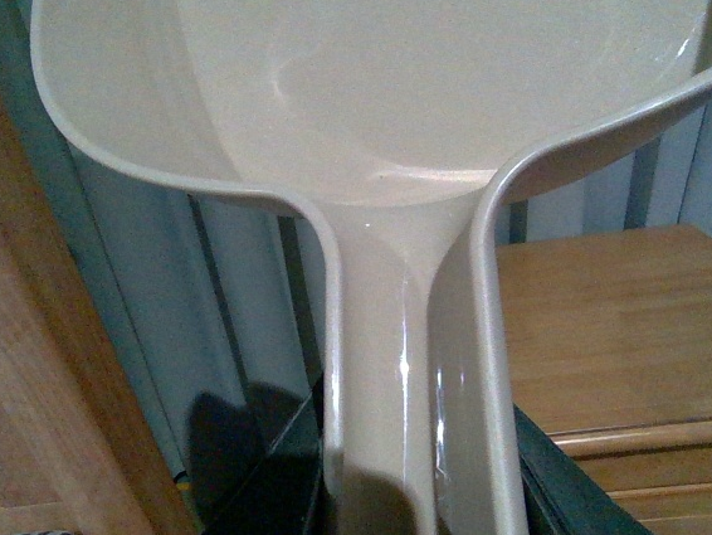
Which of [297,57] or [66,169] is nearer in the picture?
[297,57]

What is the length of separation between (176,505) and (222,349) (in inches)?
17.61

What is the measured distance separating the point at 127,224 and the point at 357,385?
0.75 meters

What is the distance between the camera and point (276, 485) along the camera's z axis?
0.225ft

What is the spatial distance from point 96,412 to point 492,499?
15.41 inches

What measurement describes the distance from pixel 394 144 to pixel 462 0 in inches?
2.06

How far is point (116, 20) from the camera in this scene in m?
0.18

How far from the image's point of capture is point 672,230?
30.75 inches

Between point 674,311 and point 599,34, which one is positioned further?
point 674,311

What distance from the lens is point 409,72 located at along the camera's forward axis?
172mm

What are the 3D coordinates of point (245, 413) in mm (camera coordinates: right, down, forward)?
(-224, 297, 1016)

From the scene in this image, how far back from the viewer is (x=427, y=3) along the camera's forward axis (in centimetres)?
17.2

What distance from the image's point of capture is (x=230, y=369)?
94.6 centimetres

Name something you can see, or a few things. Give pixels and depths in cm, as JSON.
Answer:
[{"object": "dustpan", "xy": [384, 72], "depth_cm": 17.4}]

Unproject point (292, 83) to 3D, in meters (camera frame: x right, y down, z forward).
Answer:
(-0.023, -0.067, 0.185)

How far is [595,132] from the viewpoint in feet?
0.26

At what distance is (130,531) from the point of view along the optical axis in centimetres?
43.6

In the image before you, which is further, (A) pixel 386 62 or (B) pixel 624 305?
(B) pixel 624 305
